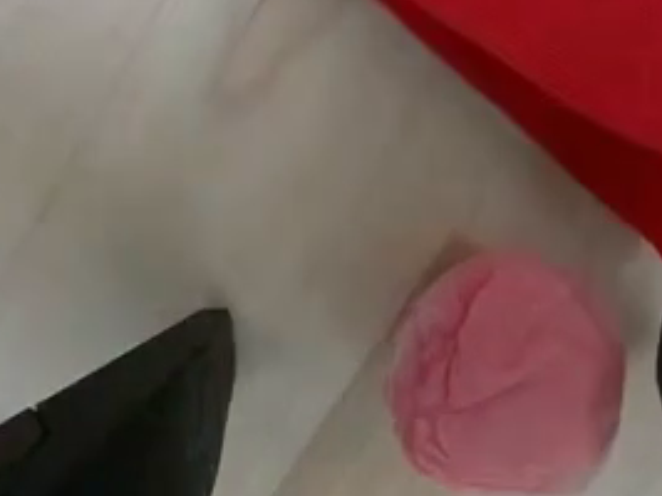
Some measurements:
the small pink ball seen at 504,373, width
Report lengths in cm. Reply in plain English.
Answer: In reality, the small pink ball seen at 504,373 is 2.7 centimetres wide.
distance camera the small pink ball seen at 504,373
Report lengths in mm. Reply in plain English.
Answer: Looking through the camera, the small pink ball seen at 504,373 is about 93 millimetres away.
